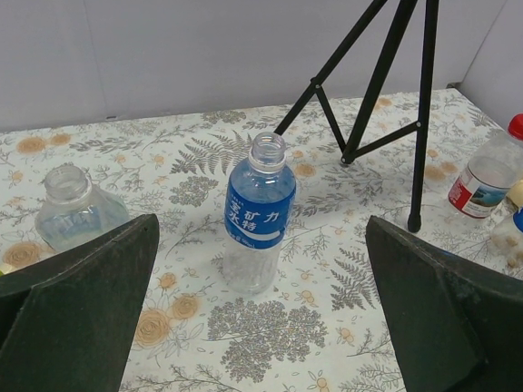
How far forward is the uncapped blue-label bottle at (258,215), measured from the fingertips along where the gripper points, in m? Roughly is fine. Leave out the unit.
0.09

